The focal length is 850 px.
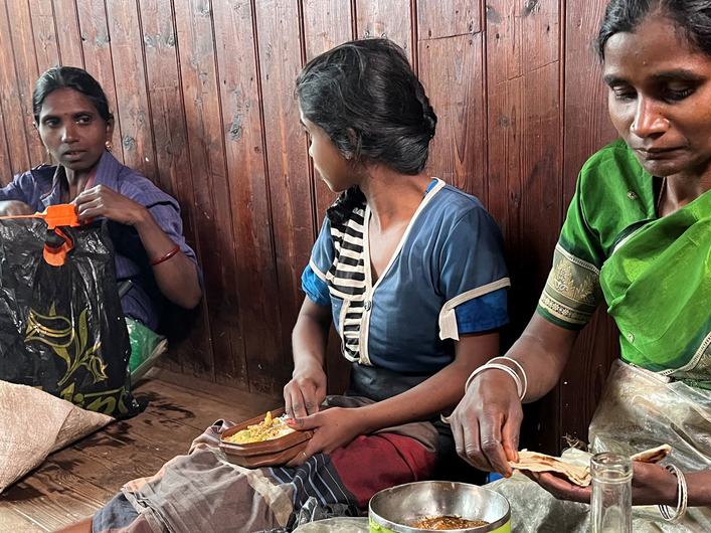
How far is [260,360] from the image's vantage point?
274cm

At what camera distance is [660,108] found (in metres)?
1.14

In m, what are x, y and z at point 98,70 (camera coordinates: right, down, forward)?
(-0.90, -0.68, 3.03)

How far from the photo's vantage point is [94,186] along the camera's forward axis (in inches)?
107

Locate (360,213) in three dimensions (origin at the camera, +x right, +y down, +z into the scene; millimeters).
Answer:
(12, -121, 1954)

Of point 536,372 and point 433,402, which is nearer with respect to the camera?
point 536,372

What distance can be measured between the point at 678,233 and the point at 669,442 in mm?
315

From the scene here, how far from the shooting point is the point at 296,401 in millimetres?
1796

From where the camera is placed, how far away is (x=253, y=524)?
152 centimetres

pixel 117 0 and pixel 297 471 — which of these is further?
pixel 117 0

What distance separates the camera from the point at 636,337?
1.34 m

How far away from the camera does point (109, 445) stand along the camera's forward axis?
241 cm

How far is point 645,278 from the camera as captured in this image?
1267 millimetres

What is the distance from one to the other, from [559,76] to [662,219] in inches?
24.3

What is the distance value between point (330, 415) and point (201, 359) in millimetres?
1387

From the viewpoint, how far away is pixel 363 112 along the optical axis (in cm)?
174

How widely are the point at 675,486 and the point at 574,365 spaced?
2.55ft

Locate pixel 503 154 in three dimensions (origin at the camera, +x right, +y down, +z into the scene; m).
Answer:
(0.34, -0.26, 1.93)

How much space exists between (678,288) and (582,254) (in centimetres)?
25

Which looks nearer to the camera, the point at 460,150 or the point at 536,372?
the point at 536,372

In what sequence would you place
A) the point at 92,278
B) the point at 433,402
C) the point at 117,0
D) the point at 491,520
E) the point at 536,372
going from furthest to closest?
the point at 117,0, the point at 92,278, the point at 433,402, the point at 536,372, the point at 491,520

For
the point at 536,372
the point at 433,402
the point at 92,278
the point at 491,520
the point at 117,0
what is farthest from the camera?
the point at 117,0

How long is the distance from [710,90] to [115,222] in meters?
2.03
